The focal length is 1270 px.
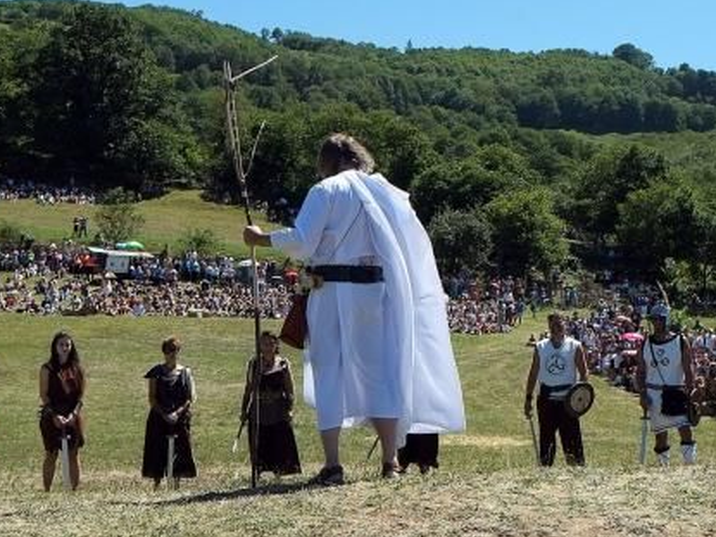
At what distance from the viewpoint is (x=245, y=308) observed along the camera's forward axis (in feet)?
181

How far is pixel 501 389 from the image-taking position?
37.5 meters

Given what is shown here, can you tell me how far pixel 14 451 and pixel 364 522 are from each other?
18269 millimetres

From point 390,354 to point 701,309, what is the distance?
237 ft

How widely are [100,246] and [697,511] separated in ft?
205

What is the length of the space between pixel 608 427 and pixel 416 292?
20755mm

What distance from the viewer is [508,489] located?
798 centimetres

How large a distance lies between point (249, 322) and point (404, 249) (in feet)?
142

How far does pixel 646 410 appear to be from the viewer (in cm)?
1563

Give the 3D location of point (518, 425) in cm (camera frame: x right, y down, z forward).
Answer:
(368, 360, 2910)

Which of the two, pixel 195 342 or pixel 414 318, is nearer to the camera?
pixel 414 318

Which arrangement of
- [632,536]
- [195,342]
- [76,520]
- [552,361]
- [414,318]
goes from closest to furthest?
[632,536] → [76,520] → [414,318] → [552,361] → [195,342]

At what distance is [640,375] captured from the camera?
1609cm

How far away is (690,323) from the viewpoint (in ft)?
180

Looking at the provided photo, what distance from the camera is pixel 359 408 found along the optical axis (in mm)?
9178

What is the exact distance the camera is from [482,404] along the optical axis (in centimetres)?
3350

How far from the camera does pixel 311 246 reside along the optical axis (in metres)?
9.16

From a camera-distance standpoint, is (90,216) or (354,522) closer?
(354,522)

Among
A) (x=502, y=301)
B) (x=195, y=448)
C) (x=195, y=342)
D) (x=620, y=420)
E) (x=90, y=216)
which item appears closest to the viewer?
(x=195, y=448)

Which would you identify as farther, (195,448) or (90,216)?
(90,216)

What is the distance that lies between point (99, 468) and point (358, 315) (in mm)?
13093

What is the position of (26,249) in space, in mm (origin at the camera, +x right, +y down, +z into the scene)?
(-15954, -896, 61624)

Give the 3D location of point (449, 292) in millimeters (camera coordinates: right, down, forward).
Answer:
(5136, 1373, 71432)
